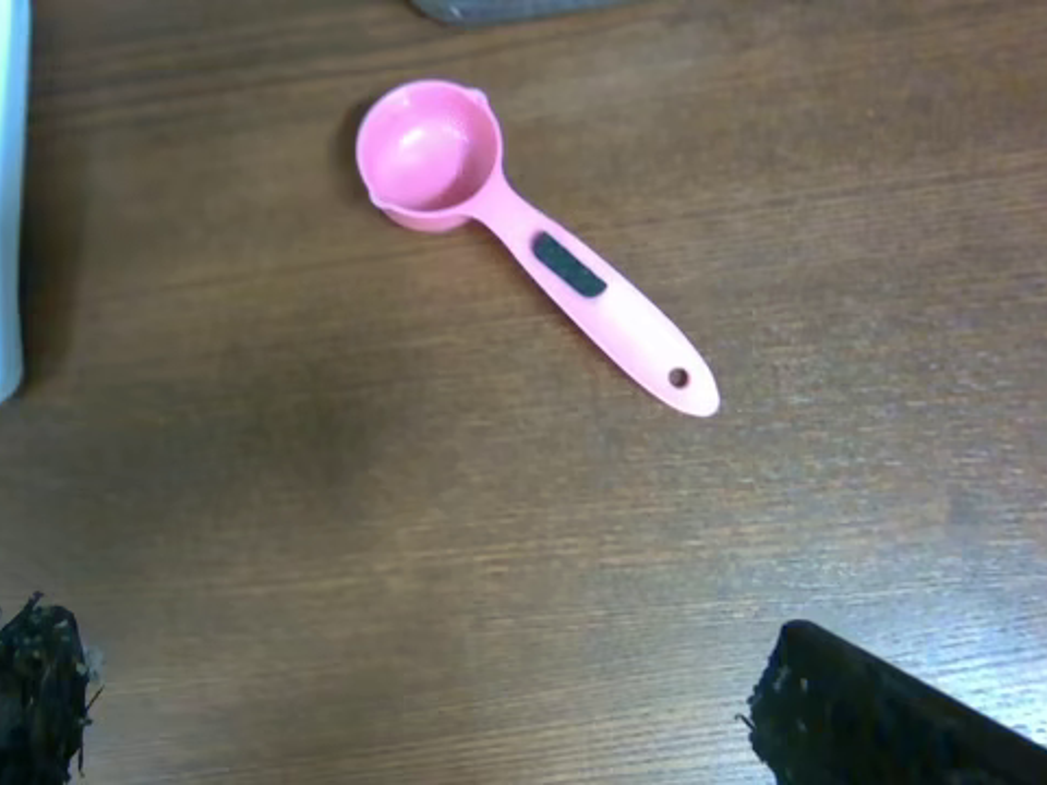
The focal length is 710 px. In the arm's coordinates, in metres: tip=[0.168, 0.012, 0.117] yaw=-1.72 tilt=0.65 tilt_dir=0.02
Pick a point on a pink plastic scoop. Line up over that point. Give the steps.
Pink plastic scoop: at (430, 131)
Going straight down, the gripper lands at: (484, 590)
Gap right in the picture ≈ -0.017 m
Gap up in the picture ≈ 0.150 m
Picture right, in the arm's axes = (cos(yaw), sin(yaw)) = (cos(-1.72), sin(-1.72)) = (-0.149, -0.989)
Picture up, in the arm's axes = (-sin(yaw), cos(yaw)) = (0.989, -0.149)
Move = gap right × picture right + gap up × picture up = -0.017 × (-0.149, -0.989) + 0.150 × (0.989, -0.149) = (0.151, -0.006) m
Goal = tip + move = (0.168, 0.012) + (0.151, -0.006) = (0.319, 0.006) m
Length of the move = √(0.151² + (-0.006)²) = 0.151 m
Lined up already (within 0.02 m)? 0.151 ≥ 0.02, so no
